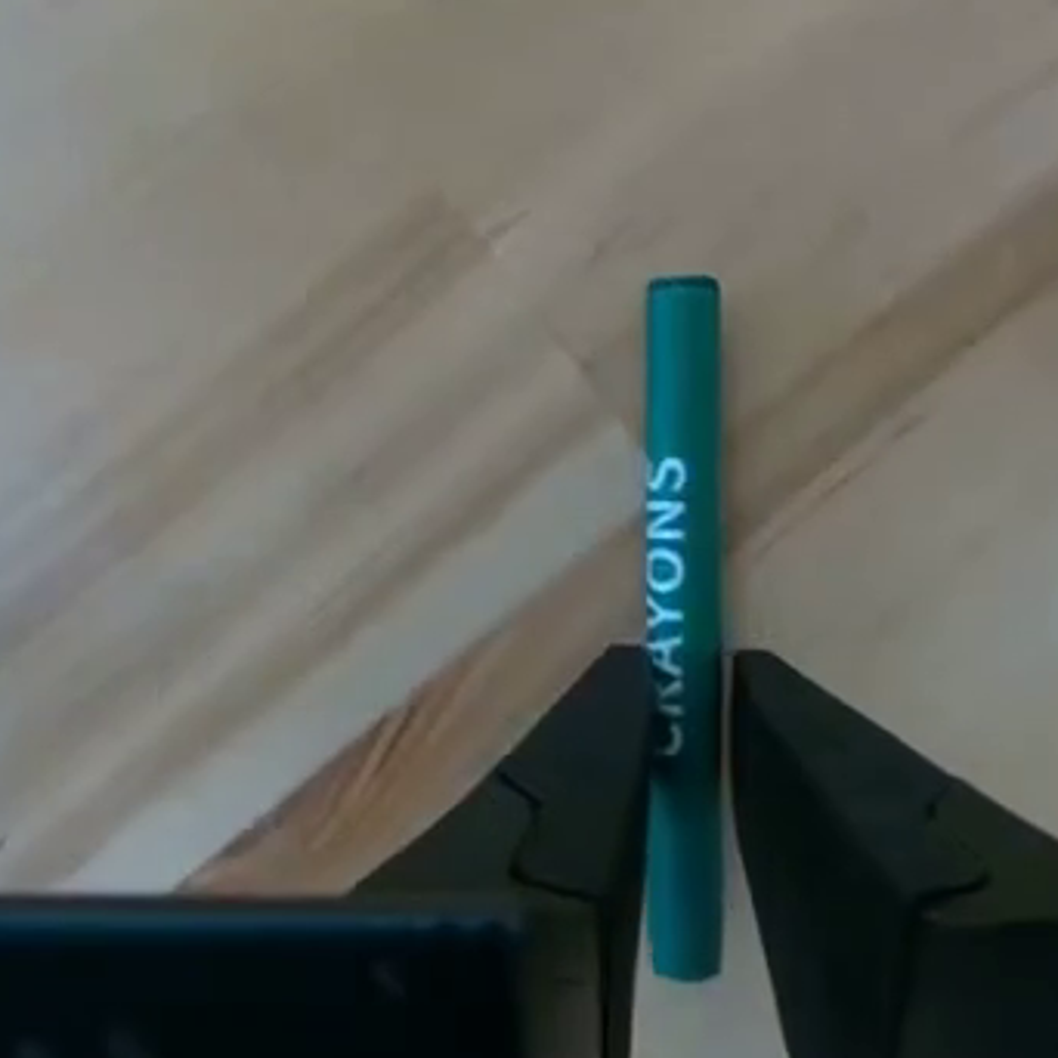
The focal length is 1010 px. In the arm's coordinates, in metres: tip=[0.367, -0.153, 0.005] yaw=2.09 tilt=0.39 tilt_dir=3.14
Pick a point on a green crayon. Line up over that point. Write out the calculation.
Green crayon: pixel (679, 521)
Spot straight below the gripper: (697, 699)
Error right in the image ≈ -0.004 m
Error up in the image ≈ 0.019 m
Image right, in the arm's axes = (cos(yaw), sin(yaw)) = (cos(2.09), sin(2.09)) = (-0.496, 0.868)
Image up, in the arm's axes = (-sin(yaw), cos(yaw)) = (-0.868, -0.496)
Move = error right × image right + error up × image up = -0.004 × (-0.496, 0.868) + 0.019 × (-0.868, -0.496) = (-0.015, -0.013) m
New position = tip + move = (0.367, -0.153) + (-0.015, -0.013) = (0.352, -0.166) m
Distance to move = √((-0.015)² + (-0.013)²) = 0.01985 m
Lined up before moving (within 0.02 m)? 0.01985 < 0.02, so yes
